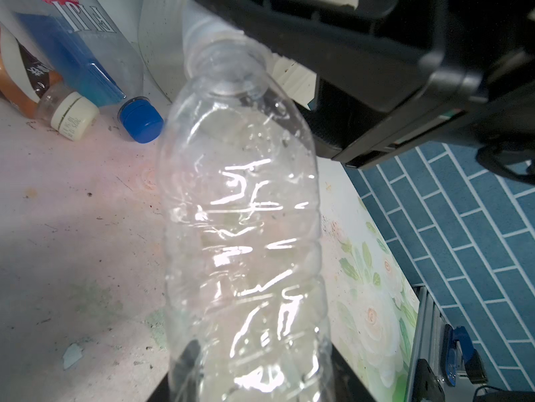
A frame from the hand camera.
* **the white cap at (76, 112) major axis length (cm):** 3
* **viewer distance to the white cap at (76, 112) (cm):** 17
